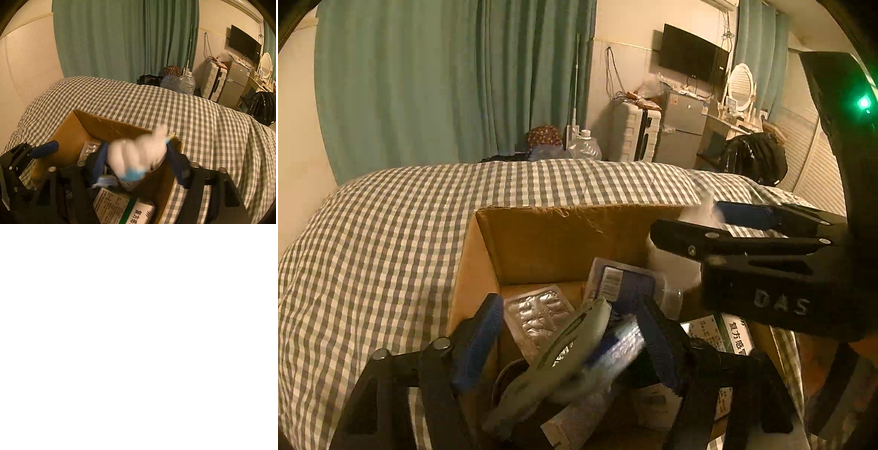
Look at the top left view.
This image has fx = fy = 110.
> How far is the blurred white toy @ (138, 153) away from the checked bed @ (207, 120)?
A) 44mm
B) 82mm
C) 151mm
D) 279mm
D
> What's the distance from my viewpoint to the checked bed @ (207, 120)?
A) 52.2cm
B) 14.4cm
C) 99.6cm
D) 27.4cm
D
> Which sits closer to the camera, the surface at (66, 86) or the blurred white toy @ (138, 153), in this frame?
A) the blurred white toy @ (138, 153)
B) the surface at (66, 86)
A
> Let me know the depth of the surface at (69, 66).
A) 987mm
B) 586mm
B
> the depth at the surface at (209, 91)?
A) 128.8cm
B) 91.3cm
A
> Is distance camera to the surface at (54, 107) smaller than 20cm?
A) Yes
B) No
B
